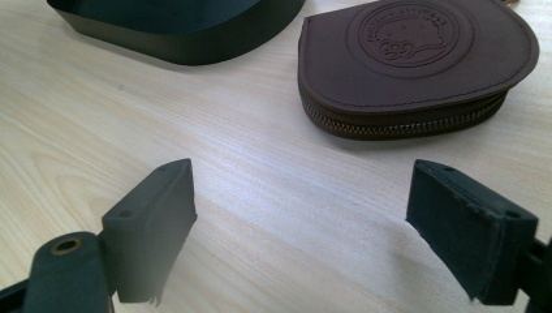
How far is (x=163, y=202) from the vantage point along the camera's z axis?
74 mm

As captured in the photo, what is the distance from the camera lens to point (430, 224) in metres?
0.09

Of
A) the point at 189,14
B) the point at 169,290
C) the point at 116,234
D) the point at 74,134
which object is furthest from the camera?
the point at 189,14

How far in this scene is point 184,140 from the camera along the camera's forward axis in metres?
0.18

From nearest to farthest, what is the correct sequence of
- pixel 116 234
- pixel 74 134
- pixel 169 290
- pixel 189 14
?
1. pixel 116 234
2. pixel 169 290
3. pixel 74 134
4. pixel 189 14

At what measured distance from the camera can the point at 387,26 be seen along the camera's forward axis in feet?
0.49

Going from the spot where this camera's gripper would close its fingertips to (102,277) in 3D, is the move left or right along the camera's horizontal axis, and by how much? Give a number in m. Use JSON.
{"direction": "left", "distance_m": 0.041}

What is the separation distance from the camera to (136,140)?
0.19 metres

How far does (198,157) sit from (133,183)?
45 mm

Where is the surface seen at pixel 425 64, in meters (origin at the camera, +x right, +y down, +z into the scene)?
(0.071, -0.043, 0.133)

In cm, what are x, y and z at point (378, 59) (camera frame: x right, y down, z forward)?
(5.1, -4.8, 14.0)

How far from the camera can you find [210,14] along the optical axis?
0.24 m

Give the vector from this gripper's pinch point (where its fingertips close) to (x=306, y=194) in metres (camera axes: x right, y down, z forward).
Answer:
(0.007, 0.013, 0.032)

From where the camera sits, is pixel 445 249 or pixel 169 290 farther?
pixel 169 290

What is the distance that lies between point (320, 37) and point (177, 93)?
4.35 inches

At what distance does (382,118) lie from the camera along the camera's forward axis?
5.15 inches

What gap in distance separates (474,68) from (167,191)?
138 millimetres

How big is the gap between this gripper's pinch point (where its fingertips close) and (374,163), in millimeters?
52

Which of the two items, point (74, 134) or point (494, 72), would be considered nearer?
point (494, 72)

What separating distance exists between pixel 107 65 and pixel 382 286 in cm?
26.9

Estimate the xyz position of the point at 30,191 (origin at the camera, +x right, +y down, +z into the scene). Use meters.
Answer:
(-0.171, 0.024, 0.196)

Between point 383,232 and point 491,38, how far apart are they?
0.341 feet

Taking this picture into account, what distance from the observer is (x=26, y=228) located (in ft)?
0.59

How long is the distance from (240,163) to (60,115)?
174 millimetres

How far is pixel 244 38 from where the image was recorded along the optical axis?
0.20 meters

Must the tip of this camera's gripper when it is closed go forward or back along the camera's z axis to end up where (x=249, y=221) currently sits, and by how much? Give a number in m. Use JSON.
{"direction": "forward", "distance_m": 0.033}

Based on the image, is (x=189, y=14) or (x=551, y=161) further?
(x=189, y=14)
